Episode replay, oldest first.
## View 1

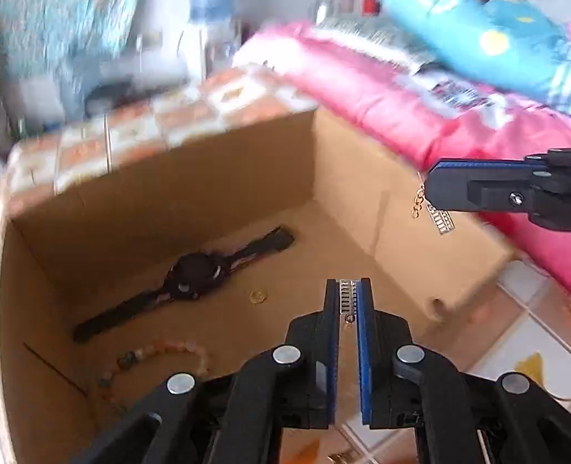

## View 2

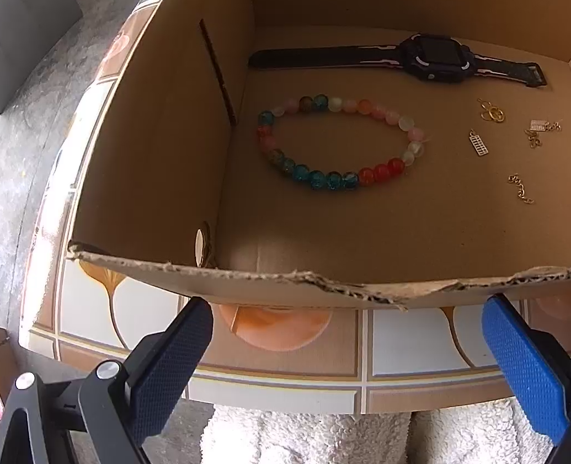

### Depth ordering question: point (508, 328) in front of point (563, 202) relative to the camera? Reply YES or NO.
YES

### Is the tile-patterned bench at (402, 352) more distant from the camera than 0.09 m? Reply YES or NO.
YES

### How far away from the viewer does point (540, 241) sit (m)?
0.157 m

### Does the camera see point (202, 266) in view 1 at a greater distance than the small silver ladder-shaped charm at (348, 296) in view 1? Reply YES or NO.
YES

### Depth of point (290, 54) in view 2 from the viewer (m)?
0.209 m

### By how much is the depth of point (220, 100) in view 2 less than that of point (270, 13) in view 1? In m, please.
1.680 m

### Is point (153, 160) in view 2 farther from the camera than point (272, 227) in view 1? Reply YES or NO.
NO

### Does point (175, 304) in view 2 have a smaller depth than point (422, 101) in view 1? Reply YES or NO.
YES

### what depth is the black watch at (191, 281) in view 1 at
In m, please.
0.285 m

